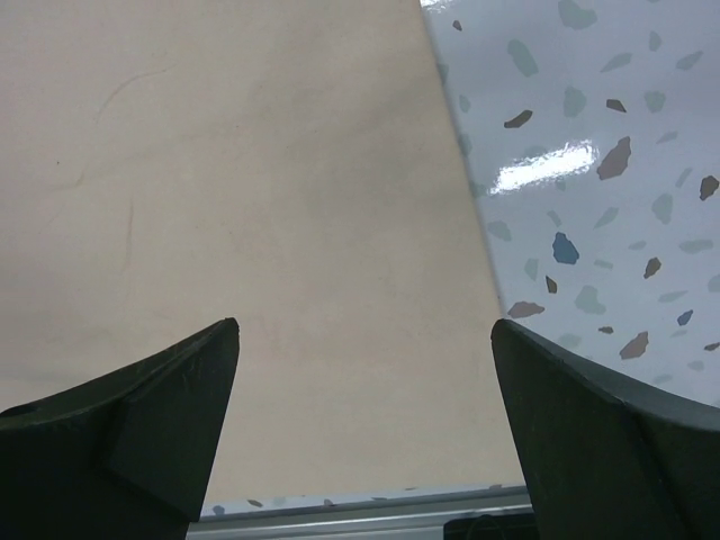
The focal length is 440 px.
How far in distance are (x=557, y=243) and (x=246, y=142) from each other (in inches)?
7.17

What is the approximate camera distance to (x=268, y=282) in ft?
0.940

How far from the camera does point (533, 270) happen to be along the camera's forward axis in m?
0.257

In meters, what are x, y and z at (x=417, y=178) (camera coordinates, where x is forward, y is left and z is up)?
(0.242, -0.027, 0.054)

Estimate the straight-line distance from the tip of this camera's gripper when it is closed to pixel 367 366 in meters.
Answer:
0.163

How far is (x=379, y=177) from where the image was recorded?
244mm

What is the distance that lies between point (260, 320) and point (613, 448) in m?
0.253

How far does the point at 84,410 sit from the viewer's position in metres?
0.074

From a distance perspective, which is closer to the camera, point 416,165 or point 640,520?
point 640,520

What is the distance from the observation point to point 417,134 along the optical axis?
231 mm

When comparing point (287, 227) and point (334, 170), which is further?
point (287, 227)

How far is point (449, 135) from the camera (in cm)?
22.9

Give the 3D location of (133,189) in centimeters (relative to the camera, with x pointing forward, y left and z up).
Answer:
(26.9, 14.4, 5.4)

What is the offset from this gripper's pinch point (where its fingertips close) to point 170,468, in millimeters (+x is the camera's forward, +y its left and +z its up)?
(-51, 43, -25)

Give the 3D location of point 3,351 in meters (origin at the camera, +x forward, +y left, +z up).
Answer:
(0.354, 0.296, -0.060)

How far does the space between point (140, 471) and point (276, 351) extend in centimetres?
22.8

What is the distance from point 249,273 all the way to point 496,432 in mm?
206

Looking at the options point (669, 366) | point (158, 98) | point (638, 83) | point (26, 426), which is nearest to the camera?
point (26, 426)

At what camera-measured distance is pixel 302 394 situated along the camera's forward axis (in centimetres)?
32.7

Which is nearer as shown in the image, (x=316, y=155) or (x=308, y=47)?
(x=308, y=47)

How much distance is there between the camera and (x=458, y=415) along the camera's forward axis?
12.41 inches

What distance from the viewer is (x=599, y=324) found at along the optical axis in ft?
0.873

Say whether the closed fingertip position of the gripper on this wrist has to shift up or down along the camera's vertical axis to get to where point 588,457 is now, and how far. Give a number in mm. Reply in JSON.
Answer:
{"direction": "down", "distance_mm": 17}

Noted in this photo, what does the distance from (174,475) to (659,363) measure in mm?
283

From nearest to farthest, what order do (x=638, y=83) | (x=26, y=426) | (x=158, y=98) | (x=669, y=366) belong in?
(x=26, y=426), (x=638, y=83), (x=158, y=98), (x=669, y=366)

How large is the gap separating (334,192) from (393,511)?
28.0 centimetres

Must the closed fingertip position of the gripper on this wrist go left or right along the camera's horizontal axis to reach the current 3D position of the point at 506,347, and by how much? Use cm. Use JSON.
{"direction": "right", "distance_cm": 4.4}
